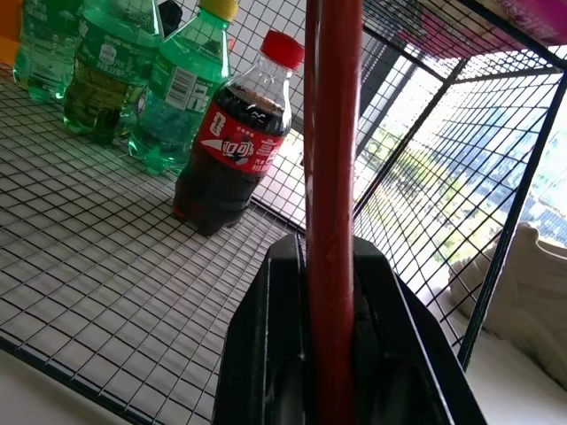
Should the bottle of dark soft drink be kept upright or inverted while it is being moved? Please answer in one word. Upright
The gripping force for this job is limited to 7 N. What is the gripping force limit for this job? The gripping force limit is 7 N.
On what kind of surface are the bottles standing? A wire mesh shelf
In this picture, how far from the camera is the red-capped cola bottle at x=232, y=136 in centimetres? Roughly 23.8 centimeters
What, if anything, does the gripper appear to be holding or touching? A long red rod-like object
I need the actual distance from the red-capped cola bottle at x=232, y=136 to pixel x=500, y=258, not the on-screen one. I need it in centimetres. Roughly 17.3 centimeters
